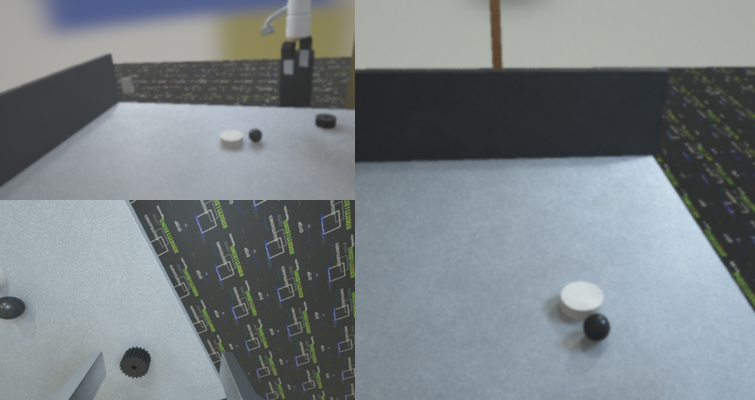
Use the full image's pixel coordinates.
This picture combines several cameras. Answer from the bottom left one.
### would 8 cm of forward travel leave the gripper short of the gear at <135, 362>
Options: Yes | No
Yes

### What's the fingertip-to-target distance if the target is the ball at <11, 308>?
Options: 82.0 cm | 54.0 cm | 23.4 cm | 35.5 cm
23.4 cm

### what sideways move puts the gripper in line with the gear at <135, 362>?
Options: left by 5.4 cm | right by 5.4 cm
left by 5.4 cm

